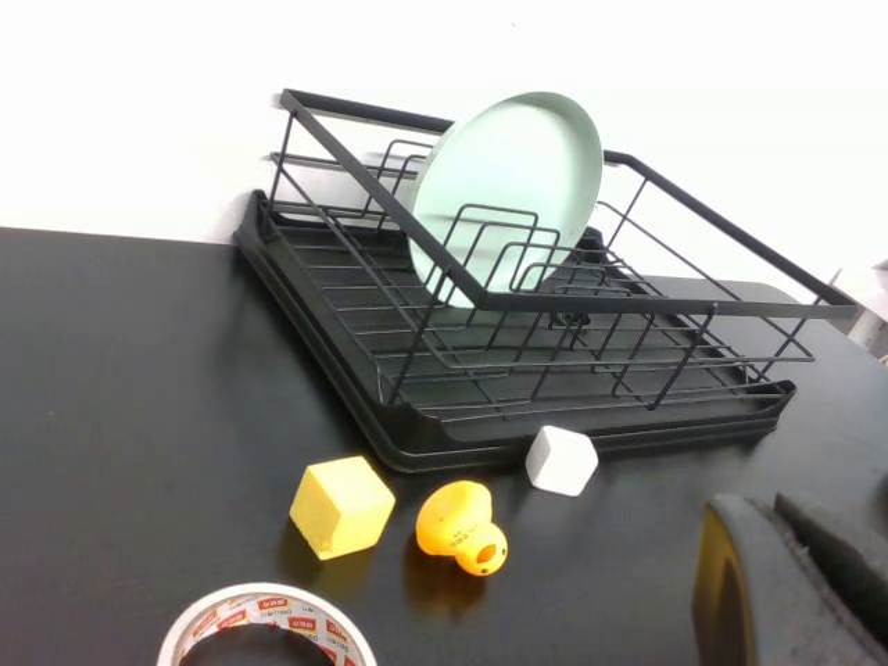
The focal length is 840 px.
[INFO] width of the white cube in scene: 4.5 cm
[INFO] the plate z-depth: 74.6 cm
[INFO] sensor-to-rack distance: 72.7 cm
